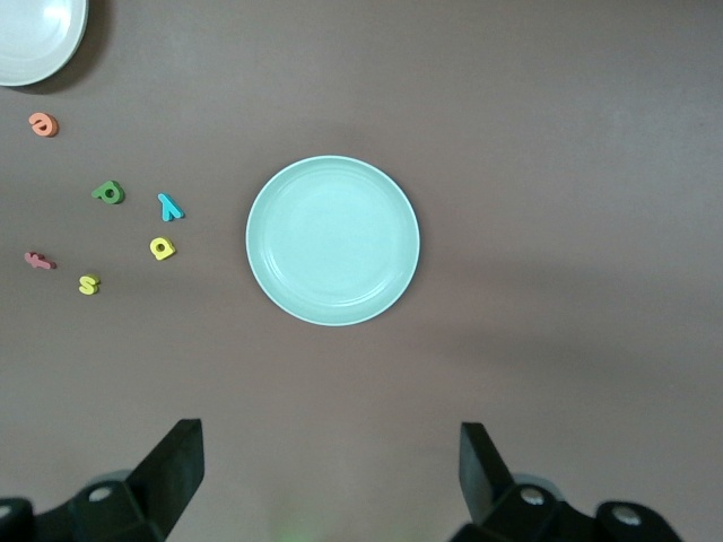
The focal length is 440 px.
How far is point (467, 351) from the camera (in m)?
0.555
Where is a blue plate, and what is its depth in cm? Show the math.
Pixel: (332, 230)
Edges: (271, 179), (393, 301)
Size in the image = √((393 - 271)² + (301 - 179)²) = 173 px
True size ≈ 19.8 cm
Depth = focal length · true size / size in the image = 440 · 19.8 / 173 = 50.4 cm
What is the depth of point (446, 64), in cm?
46.7
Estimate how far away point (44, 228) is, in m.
0.542
